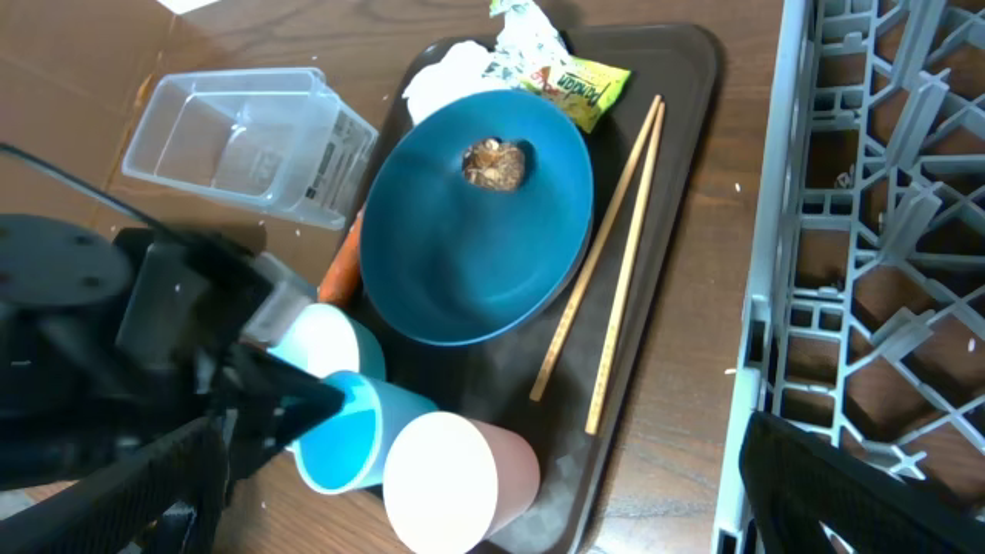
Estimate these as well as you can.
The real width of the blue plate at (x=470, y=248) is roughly 20.0cm.
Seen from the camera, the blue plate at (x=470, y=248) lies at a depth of 41.4cm.
